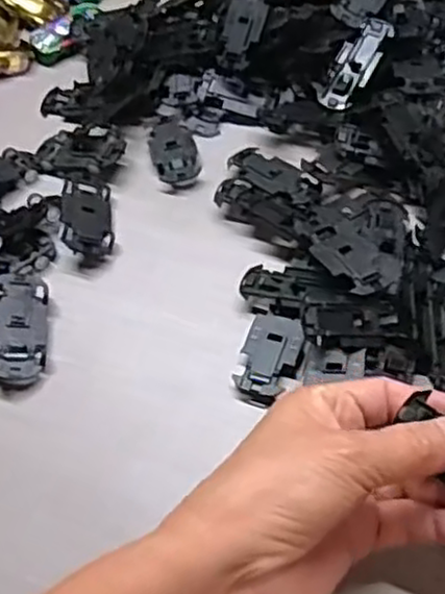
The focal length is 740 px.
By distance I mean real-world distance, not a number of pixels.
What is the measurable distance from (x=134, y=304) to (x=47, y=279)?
5.4 cm

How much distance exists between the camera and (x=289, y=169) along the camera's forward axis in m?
0.467

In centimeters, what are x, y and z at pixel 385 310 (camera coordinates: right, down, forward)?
(8.6, 0.7, 38.2)

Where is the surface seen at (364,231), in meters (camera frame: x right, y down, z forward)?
(0.081, -0.037, 0.412)

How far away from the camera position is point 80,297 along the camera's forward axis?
1.433ft

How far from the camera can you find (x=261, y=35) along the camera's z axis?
1.574ft

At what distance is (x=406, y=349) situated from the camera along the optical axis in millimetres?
378

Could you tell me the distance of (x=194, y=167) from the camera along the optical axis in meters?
0.479

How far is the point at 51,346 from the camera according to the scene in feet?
1.364

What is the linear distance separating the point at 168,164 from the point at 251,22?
0.109 meters

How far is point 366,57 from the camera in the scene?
0.469 metres

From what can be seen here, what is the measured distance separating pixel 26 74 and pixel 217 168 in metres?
0.192

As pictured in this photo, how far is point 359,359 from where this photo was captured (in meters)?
0.371

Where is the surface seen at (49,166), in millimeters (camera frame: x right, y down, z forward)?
(-113, -87, 498)

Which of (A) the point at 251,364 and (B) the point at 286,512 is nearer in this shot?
(B) the point at 286,512

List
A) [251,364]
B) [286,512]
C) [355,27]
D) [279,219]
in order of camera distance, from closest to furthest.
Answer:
[286,512] → [251,364] → [279,219] → [355,27]

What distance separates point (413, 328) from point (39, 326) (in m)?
0.205

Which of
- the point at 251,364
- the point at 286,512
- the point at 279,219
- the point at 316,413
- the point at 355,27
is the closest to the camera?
the point at 286,512

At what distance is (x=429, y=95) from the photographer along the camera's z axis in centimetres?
44.7

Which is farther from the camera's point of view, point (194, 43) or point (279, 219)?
point (194, 43)

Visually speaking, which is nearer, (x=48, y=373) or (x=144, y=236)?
(x=48, y=373)

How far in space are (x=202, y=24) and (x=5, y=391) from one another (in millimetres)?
281

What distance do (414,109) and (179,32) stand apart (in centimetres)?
17.7
